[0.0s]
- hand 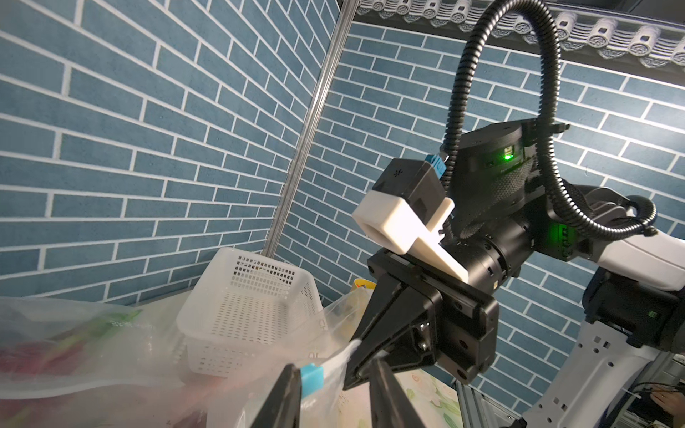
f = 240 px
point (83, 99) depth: 0.330 meters
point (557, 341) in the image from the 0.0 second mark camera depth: 0.617 meters
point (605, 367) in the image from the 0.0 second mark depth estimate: 0.311 meters
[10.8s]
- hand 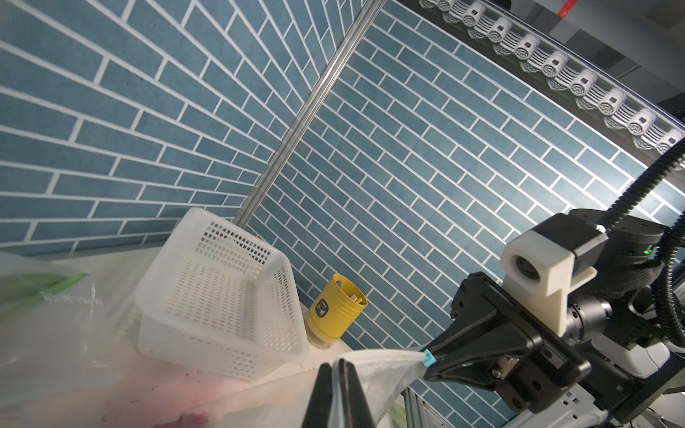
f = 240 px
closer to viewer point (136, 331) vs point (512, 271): Point (512, 271)
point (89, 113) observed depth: 0.322 meters
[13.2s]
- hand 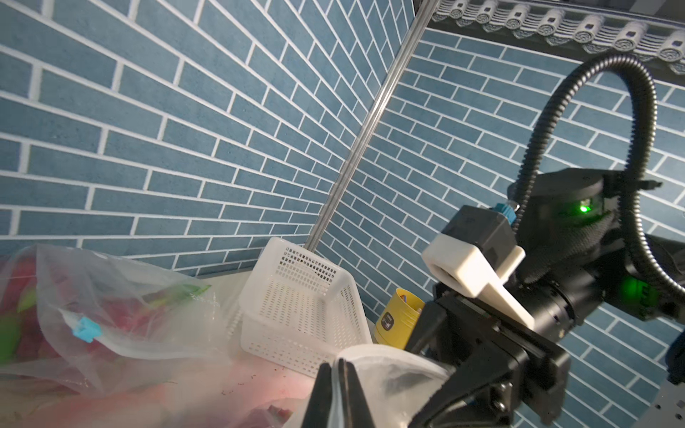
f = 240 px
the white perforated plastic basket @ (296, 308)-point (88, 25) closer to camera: Point (88, 25)
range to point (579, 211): 0.174 meters
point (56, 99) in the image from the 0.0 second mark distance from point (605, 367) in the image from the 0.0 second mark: 0.784 meters
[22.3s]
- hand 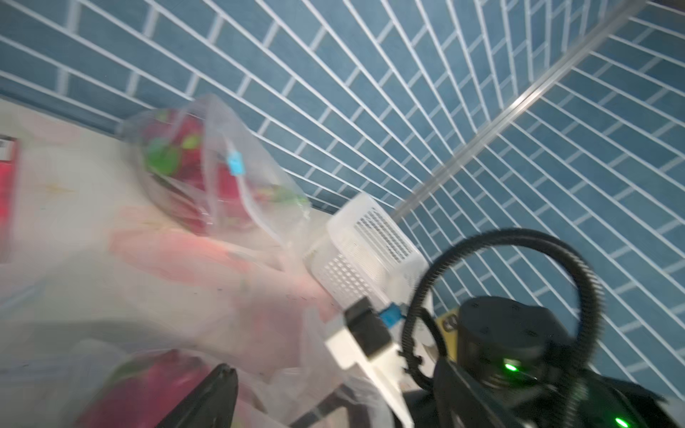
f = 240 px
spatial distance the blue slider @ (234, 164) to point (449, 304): 0.706 meters
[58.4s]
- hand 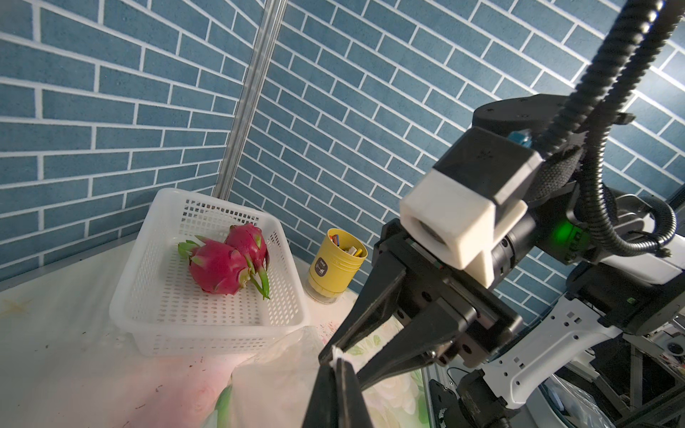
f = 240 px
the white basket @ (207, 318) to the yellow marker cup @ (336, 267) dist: 0.277 meters
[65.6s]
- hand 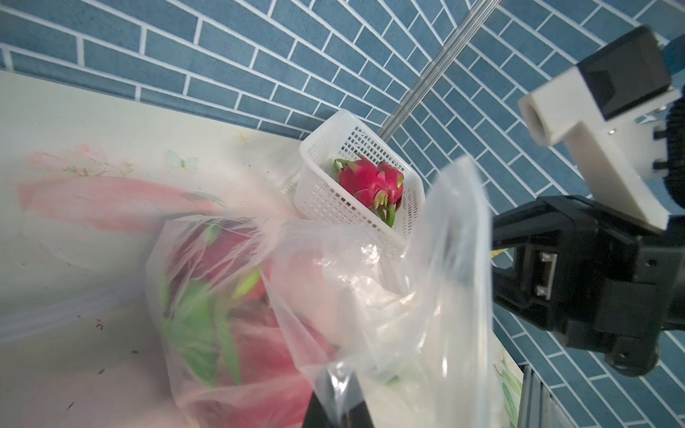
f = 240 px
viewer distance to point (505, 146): 0.591 meters
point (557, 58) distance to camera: 0.516 meters
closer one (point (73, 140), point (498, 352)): Point (73, 140)
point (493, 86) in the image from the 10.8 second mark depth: 0.631 meters
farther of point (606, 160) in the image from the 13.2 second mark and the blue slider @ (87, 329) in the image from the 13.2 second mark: Point (606, 160) in the image from the 13.2 second mark
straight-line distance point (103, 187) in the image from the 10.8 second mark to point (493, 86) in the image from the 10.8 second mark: 0.880 meters
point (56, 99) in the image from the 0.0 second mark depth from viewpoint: 0.310 meters
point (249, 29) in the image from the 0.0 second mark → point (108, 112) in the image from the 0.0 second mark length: 0.315 meters
